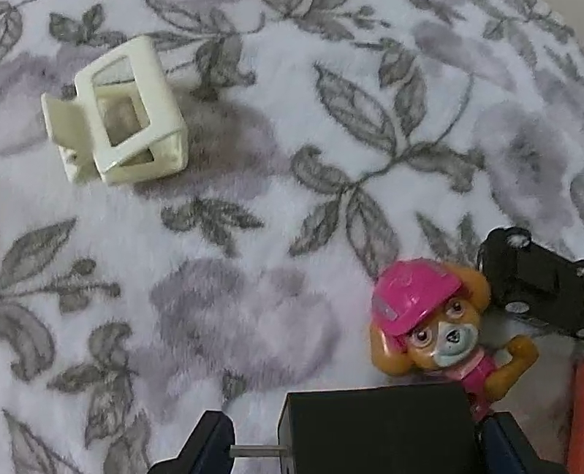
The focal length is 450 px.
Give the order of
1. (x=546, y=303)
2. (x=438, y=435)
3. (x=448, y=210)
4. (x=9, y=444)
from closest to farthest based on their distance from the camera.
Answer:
(x=438, y=435), (x=9, y=444), (x=546, y=303), (x=448, y=210)

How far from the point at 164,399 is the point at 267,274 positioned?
2.27 inches

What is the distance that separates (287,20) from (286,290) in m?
0.139

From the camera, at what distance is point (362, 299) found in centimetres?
16.6

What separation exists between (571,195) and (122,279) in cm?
22.3

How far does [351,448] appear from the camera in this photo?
96 millimetres

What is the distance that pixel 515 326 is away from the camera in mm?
176

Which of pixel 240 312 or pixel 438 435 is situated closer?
pixel 438 435

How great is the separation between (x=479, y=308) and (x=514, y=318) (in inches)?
1.70

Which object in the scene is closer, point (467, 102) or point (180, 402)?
point (180, 402)

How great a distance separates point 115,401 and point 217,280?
0.056 metres

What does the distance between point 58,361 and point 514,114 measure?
23.5 cm

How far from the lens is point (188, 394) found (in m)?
0.142

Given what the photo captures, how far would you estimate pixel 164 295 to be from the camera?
0.152m

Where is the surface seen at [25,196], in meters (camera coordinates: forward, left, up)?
(0.154, 0.104, 0.019)

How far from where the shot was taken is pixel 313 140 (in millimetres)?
188

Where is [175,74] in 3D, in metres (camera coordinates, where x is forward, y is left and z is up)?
(0.187, 0.053, 0.073)

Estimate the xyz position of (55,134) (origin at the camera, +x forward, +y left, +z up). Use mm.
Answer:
(134, 80, 37)

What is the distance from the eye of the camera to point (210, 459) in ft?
0.305

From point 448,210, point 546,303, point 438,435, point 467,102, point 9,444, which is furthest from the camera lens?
point 467,102

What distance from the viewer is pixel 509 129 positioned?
21.3 centimetres

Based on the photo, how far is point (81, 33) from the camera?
0.612 ft

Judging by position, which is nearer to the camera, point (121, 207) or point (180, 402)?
point (180, 402)
